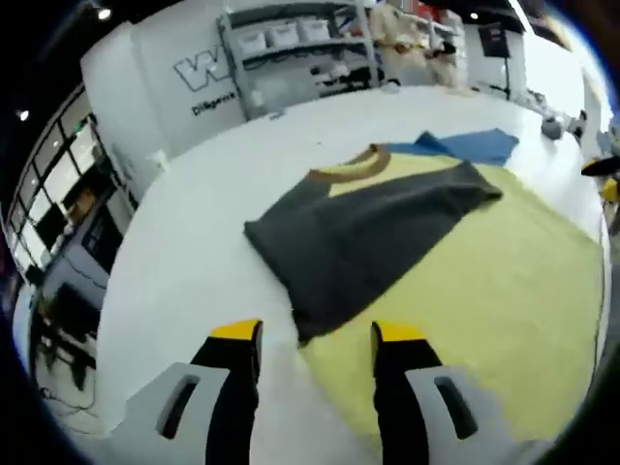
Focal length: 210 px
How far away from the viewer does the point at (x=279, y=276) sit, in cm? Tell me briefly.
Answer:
The depth of the point at (x=279, y=276) is 17.0 cm.
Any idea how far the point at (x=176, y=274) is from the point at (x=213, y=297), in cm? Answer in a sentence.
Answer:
The segment joining the point at (x=176, y=274) and the point at (x=213, y=297) has a length of 7.9 cm.
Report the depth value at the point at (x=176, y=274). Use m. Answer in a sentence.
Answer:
The point at (x=176, y=274) appears at a camera distance of 0.209 m.
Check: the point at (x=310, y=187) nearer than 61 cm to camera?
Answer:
Yes
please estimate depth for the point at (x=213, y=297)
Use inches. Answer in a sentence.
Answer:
From the viewpoint of this photo, the point at (x=213, y=297) is 7.0 in away.
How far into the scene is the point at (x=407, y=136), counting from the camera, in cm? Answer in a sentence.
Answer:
Along the camera's viewing axis, the point at (x=407, y=136) is 35.7 cm out.
